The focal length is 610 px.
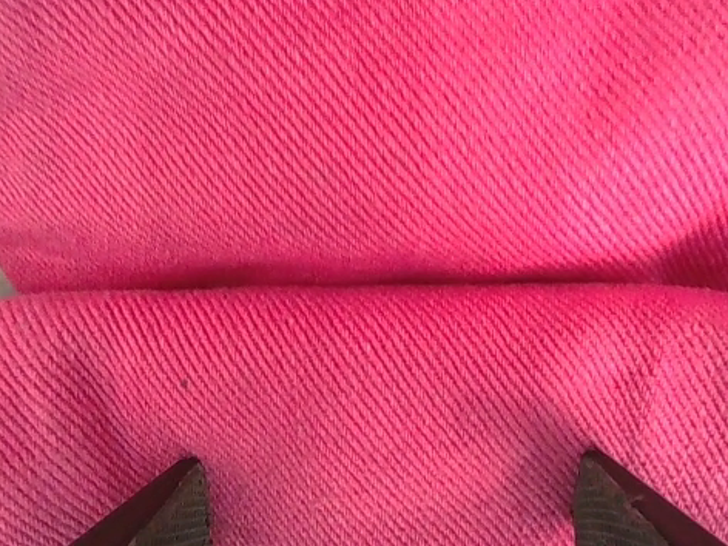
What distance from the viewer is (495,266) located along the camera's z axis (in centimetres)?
10.0

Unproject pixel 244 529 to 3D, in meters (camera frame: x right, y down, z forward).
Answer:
(-0.020, 0.042, 0.099)

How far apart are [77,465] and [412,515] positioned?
5.4 cm

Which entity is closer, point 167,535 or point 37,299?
point 167,535

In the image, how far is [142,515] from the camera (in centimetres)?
7.4

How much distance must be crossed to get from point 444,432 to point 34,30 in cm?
8.6

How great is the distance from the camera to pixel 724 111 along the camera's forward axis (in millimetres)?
90

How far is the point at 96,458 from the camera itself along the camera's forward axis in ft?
0.32

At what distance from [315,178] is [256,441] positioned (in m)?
0.04

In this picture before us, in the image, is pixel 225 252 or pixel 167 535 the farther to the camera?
pixel 225 252

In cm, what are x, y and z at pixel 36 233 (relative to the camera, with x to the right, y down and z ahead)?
(-5.3, -0.6, 9.9)

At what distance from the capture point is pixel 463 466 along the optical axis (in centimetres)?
9.6

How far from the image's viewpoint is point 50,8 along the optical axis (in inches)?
3.42

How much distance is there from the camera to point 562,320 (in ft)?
0.31

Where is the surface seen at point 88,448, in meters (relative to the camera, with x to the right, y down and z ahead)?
(-0.044, 0.028, 0.097)

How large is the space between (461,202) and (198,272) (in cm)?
4.5

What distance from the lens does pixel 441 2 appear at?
8.6cm

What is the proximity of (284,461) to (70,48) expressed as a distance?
0.07m

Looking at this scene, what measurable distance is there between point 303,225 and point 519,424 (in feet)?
0.15

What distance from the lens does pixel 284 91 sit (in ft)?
0.29
